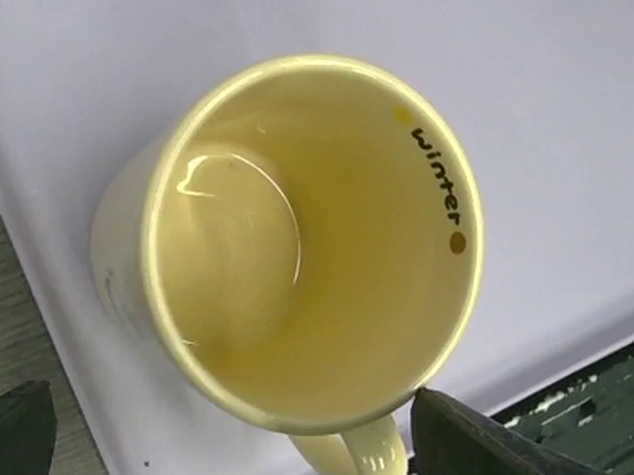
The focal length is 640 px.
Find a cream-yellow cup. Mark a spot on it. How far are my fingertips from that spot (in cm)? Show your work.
Where the fingertips would meet: pixel (230, 399), depth ≈ 14.9 cm
Cream-yellow cup: pixel (289, 242), depth ≈ 22.5 cm
Forward = object depth - fingertip depth = 22.5 - 14.9 = 7.6 cm
Right of the fingertips ≈ 2.0 cm
Down from the fingertips ≈ -4.7 cm
Distance = sqrt(forward^2 + right^2 + down^2) = sqrt(7.6^2 + 2.0^2 + (-4.7)^2) = 9.2 cm
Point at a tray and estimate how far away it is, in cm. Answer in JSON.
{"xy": [561, 52], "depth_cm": 26.4}
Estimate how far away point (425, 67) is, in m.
0.244
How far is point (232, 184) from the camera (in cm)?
21.7
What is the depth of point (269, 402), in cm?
14.4
